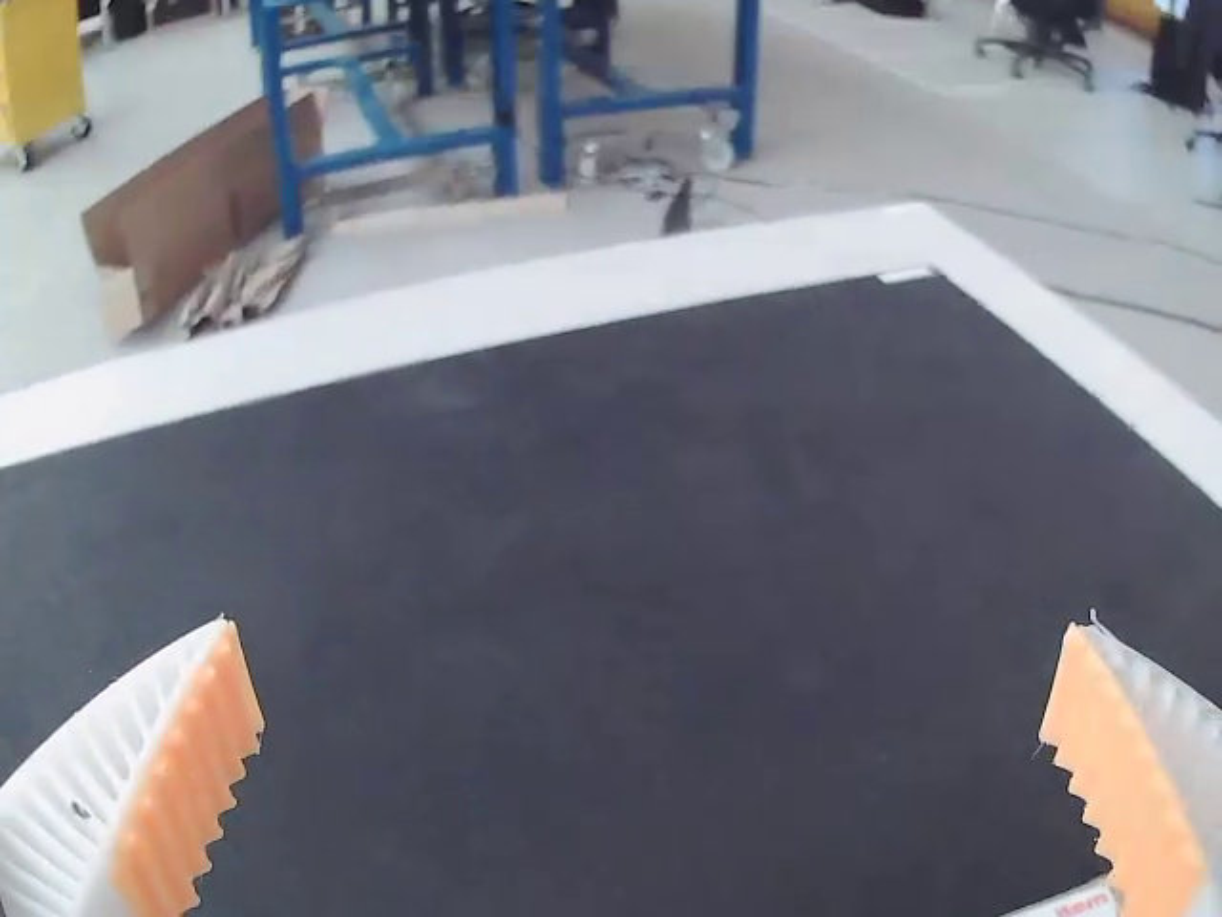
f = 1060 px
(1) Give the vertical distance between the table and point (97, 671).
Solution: Its height is 0 mm.
